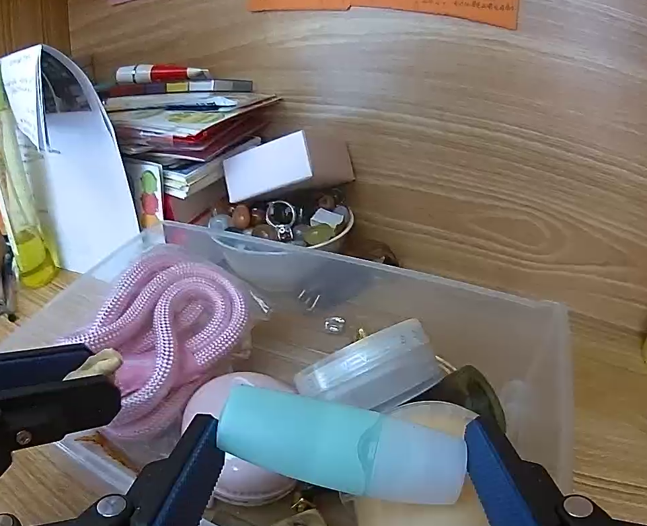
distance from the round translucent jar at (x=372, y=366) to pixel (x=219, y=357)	0.085 m.
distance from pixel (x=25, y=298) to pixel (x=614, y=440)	0.484 m.
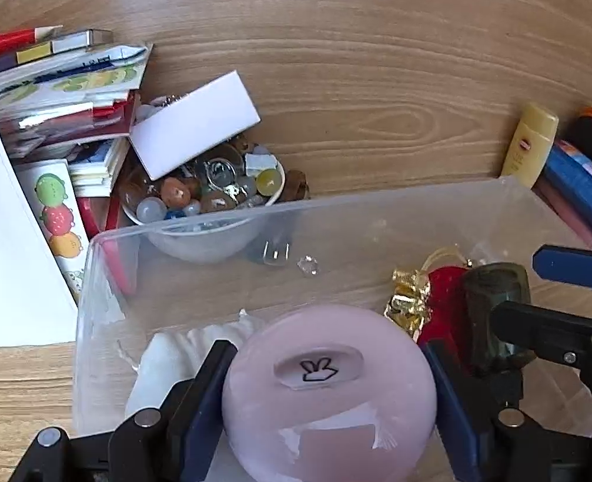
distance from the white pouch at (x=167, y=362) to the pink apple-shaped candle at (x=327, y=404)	0.070 m.
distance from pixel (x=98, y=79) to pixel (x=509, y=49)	0.339 m.
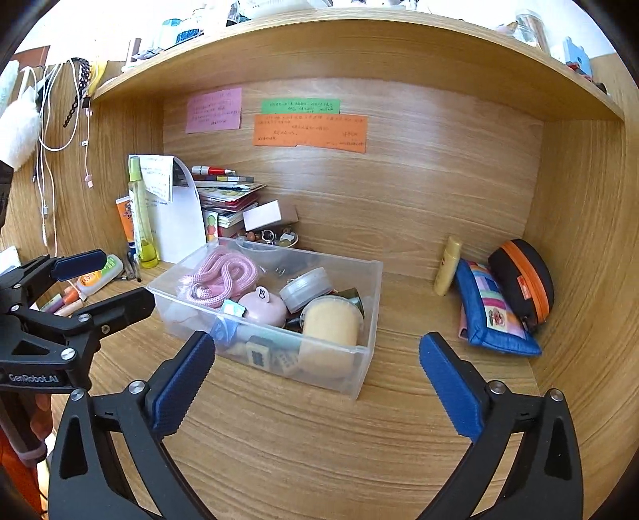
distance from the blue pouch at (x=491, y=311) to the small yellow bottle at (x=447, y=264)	0.125 m.
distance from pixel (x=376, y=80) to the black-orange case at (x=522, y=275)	0.360 m.
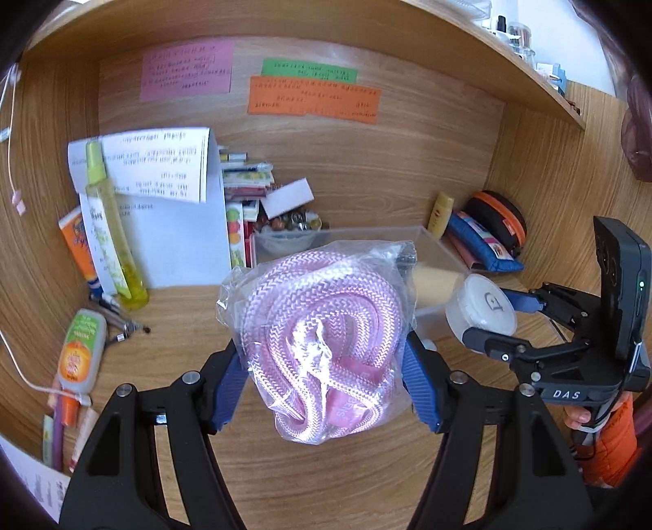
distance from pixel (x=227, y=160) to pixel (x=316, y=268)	0.284 m.
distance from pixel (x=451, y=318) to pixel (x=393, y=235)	0.200 m.
